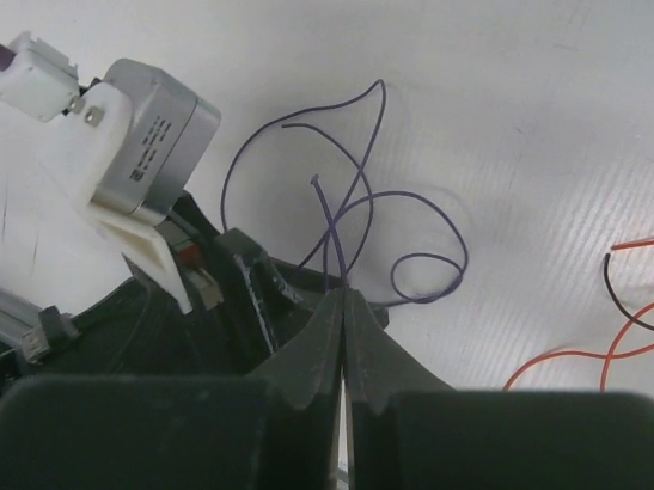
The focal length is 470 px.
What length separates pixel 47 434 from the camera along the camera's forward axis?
33 mm

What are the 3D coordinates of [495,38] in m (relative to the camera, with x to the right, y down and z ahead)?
(0.087, -0.106, 0.237)

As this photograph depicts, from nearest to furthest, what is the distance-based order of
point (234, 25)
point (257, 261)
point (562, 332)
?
1. point (257, 261)
2. point (562, 332)
3. point (234, 25)

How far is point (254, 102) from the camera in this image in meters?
0.296

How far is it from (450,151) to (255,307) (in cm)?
14.4

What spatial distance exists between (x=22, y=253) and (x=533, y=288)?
0.393m

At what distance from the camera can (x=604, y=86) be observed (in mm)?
221

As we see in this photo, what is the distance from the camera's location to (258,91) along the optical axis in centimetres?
29.4

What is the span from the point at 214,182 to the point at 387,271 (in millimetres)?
130

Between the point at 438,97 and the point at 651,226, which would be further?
the point at 438,97

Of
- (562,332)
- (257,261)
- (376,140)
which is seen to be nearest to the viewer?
(257,261)

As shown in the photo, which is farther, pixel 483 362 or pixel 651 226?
pixel 483 362

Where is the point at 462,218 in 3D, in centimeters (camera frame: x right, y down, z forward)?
(7.5, -1.5, 25.5)

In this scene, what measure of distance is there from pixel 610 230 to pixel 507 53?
10.3cm

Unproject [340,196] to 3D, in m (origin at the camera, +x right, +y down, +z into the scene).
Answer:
(0.009, -0.030, 0.281)

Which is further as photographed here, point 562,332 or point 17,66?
point 562,332

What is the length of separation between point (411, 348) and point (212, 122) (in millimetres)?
177

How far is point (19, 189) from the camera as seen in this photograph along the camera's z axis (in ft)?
1.278

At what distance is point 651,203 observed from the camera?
21.9 cm

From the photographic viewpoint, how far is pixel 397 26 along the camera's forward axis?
256mm

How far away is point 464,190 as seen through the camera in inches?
9.94

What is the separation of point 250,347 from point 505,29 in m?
0.199

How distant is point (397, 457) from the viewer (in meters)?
0.032
